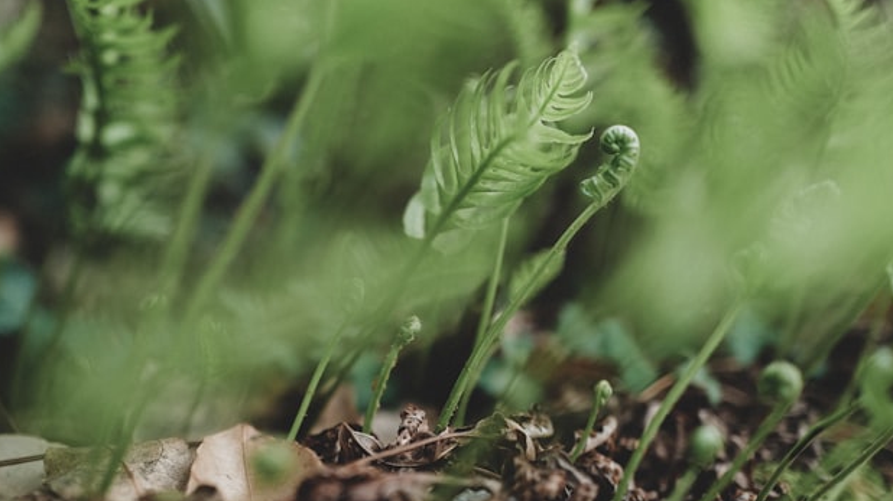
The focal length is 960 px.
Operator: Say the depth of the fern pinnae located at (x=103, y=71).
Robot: 31.6 cm
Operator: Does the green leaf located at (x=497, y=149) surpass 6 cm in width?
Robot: no
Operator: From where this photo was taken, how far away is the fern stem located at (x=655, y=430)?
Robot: 23.8 cm
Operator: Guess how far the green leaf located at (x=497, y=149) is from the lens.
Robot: 24.6 cm
